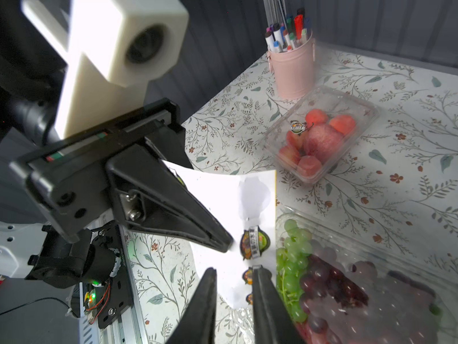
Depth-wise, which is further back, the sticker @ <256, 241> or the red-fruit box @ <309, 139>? The red-fruit box.
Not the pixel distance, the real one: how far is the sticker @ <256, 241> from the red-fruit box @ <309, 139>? About 26.1 centimeters.
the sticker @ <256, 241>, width About 1.7 centimeters.
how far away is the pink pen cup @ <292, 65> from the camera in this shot About 42.0 centimeters.
